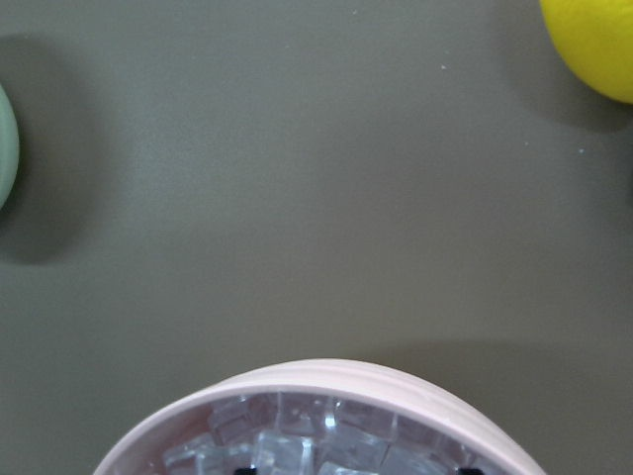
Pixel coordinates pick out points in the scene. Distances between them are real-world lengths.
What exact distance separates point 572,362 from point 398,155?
0.125 meters

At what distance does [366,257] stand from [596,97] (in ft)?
0.406

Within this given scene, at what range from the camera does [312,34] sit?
0.740 ft

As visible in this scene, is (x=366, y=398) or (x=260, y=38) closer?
(x=366, y=398)

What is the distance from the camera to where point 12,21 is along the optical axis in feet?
0.889

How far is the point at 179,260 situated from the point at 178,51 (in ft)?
0.372

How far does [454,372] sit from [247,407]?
0.344 feet

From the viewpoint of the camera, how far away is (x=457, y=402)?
162 mm

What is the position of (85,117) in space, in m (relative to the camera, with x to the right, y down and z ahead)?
(-0.134, -0.069, 0.265)

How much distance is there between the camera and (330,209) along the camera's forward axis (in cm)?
23.2

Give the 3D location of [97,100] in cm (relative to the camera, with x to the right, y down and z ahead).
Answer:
(-12.6, -7.8, 26.1)

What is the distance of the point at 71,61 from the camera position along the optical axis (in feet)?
0.863

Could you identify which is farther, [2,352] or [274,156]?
[2,352]

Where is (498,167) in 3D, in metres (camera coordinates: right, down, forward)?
(0.083, -0.031, 0.210)

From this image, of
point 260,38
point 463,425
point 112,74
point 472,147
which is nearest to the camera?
point 463,425

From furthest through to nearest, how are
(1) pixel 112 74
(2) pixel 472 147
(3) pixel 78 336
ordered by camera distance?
(3) pixel 78 336 → (1) pixel 112 74 → (2) pixel 472 147

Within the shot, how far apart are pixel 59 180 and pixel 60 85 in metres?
0.055

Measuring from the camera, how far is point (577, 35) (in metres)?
0.162

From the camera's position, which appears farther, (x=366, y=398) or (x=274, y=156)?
(x=274, y=156)

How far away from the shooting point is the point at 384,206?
0.225 metres

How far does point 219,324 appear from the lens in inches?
10.08

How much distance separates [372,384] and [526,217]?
114 mm

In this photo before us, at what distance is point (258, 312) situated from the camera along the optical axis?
24.9 cm
